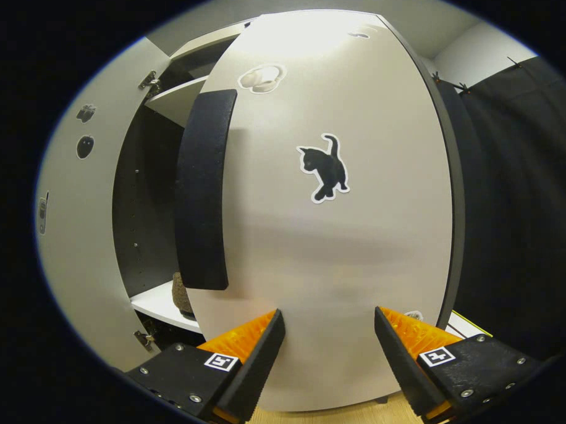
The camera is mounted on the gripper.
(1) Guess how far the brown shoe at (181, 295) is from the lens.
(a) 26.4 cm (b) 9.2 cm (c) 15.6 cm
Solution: a
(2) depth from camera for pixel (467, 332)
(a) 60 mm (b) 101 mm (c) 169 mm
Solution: c
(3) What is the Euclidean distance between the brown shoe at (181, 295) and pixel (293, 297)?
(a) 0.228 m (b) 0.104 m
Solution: a
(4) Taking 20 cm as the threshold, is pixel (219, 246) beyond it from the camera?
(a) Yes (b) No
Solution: b
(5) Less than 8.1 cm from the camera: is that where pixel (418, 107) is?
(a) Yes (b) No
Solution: b
